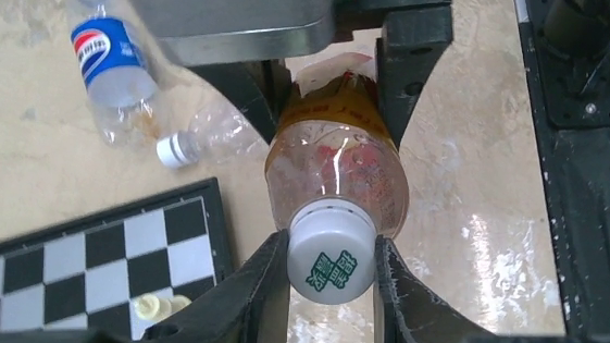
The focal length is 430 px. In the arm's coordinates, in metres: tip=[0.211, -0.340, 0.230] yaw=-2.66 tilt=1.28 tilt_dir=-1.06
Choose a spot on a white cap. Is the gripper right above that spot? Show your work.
White cap: pixel (332, 231)
Where the gripper would land: (331, 245)
Offset right in the image ~ 0.004 m
Offset up in the image ~ -0.002 m
Image right, in the arm's axes = (cos(yaw), sin(yaw)) = (cos(-2.66), sin(-2.66)) = (-0.886, -0.463)
Image up, in the arm's axes = (-sin(yaw), cos(yaw)) = (0.463, -0.886)
Move = offset right * image right + offset up * image up = 0.004 * (-0.886, -0.463) + (-0.002) * (0.463, -0.886) = (-0.004, 0.000) m
New position = tip + move = (0.211, -0.340) + (-0.004, 0.000) = (0.207, -0.340) m
Distance to move = sqrt((-0.004)**2 + 0.000**2) = 0.004 m
Lined up (within 0.02 m)? 0.004 < 0.02, so yes
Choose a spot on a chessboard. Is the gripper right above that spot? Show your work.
Chessboard: pixel (76, 274)
Where the gripper would land: (331, 245)
Offset right in the image ~ -0.244 m
Offset up in the image ~ 0.035 m, after correcting for the viewing angle (in raw pixels, the point is below the landing spot)
Image right, in the arm's axes = (cos(yaw), sin(yaw)) = (cos(-2.66), sin(-2.66)) = (-0.886, -0.463)
Image up, in the arm's axes = (-sin(yaw), cos(yaw)) = (0.463, -0.886)
Move = offset right * image right + offset up * image up = -0.244 * (-0.886, -0.463) + 0.035 * (0.463, -0.886) = (0.232, 0.082) m
New position = tip + move = (0.211, -0.340) + (0.232, 0.082) = (0.443, -0.258) m
Distance to move = sqrt(0.232**2 + 0.082**2) = 0.246 m
Lined up (within 0.02 m)? 0.246 >= 0.02, so no
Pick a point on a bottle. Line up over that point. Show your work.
Bottle: pixel (128, 109)
Where the gripper would land: (331, 245)
Offset right in the image ~ -0.222 m
Offset up in the image ~ 0.186 m
Image right, in the arm's axes = (cos(yaw), sin(yaw)) = (cos(-2.66), sin(-2.66)) = (-0.886, -0.463)
Image up, in the arm's axes = (-sin(yaw), cos(yaw)) = (0.463, -0.886)
Move = offset right * image right + offset up * image up = -0.222 * (-0.886, -0.463) + 0.186 * (0.463, -0.886) = (0.283, -0.062) m
New position = tip + move = (0.211, -0.340) + (0.283, -0.062) = (0.494, -0.402) m
Distance to move = sqrt(0.283**2 + (-0.062)**2) = 0.290 m
Lined up before the move (within 0.02 m)? 0.290 >= 0.02, so no
